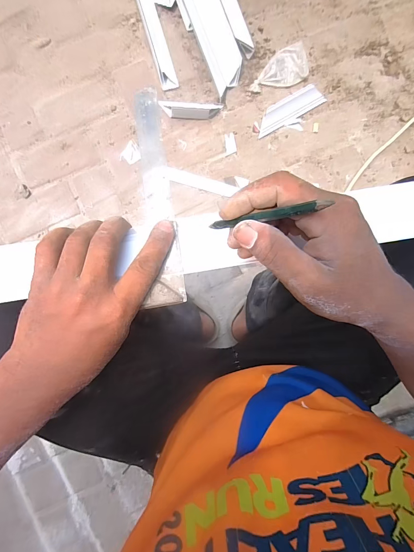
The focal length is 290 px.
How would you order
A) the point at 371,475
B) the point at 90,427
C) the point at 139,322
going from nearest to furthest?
the point at 371,475
the point at 90,427
the point at 139,322

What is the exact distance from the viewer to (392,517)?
7.64 inches

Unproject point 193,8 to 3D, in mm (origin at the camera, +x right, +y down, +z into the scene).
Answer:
(-34, -685, 742)

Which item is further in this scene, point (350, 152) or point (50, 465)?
point (350, 152)

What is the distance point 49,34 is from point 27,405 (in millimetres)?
987

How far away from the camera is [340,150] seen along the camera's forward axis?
30.66 inches

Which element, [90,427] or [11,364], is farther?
[90,427]

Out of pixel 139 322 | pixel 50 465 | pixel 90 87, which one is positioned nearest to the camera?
pixel 139 322

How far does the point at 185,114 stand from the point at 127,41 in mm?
273

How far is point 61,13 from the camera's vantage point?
79.5 cm

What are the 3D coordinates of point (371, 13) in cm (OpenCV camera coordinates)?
(46.3, -74.1, 81.7)

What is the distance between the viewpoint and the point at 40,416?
0.231 meters

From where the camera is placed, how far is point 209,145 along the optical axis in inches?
30.32

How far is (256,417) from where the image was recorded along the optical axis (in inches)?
13.00

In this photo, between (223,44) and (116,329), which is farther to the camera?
(223,44)

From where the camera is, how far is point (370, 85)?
2.620 feet

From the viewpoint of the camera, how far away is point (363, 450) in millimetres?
248

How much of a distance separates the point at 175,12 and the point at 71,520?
1.332m

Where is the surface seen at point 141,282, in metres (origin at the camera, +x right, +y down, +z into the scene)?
(-0.056, 0.006, 0.246)

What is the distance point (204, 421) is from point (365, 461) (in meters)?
0.174

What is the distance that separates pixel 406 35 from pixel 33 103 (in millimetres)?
1046

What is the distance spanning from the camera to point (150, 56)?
78.2 centimetres

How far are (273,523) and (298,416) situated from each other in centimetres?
12.8
